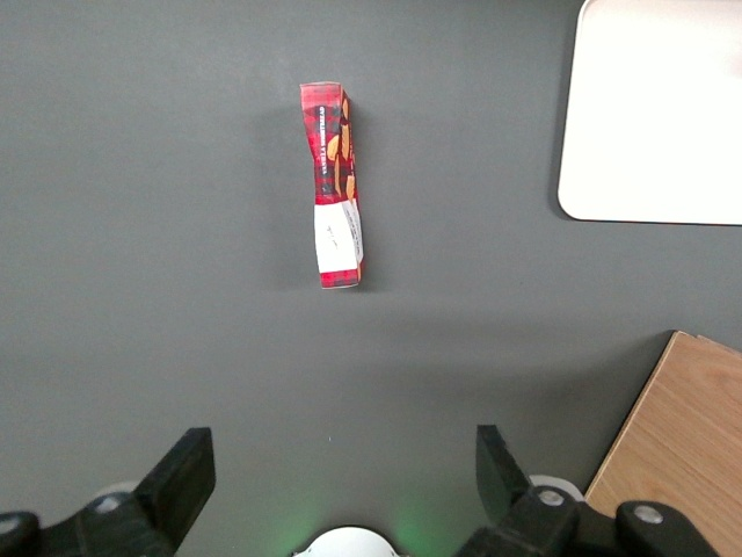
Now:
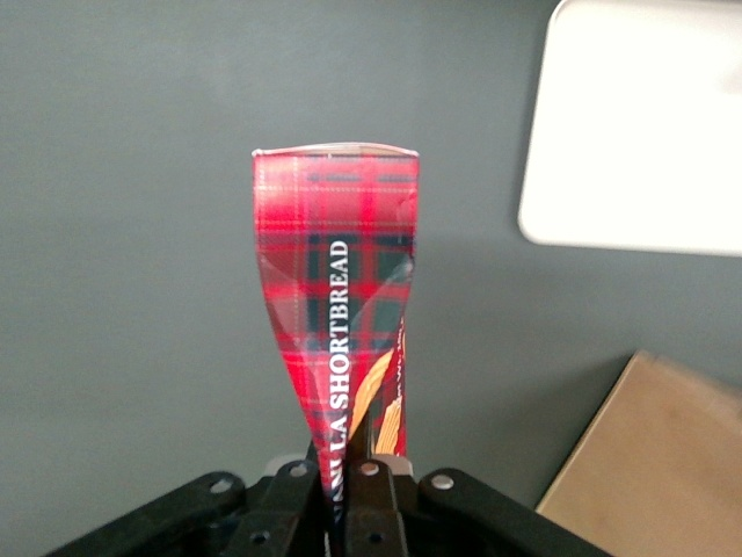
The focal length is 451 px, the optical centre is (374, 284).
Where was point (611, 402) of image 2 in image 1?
[657, 376]
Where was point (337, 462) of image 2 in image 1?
moved
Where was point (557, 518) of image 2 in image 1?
[610, 496]
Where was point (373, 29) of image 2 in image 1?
[418, 29]
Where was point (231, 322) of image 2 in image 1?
[287, 305]
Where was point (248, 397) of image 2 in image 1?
[302, 380]
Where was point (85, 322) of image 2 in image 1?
[151, 309]
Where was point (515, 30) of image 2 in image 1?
[546, 24]
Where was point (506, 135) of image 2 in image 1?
[541, 119]
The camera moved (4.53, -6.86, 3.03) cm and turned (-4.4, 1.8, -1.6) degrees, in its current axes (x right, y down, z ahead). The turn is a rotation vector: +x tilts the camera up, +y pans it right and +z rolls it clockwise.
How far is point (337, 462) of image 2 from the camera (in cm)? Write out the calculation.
In image 1: it moved, so can't triangulate
Estimated depth ≈ 11.6 cm
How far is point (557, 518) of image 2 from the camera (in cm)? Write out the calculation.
In image 1: (610, 496)
Lens distortion: small
With the camera's turn undone = (610, 496) rotated by (4.4, -1.8, 1.6) degrees = (580, 458)
Shift in y = 458 − 518 = -60 px
Pixels from centre = 458 − 284 = 174 px
Depth = (focal length × move down − pixels from centre × move ahead) ÷ shift = (451 × (-6.86) − 174 × 3.03) ÷ (-60) = (-3093.86 − 527.22) ÷ (-60) = -3621.08 ÷ (-60) = 60.4 cm
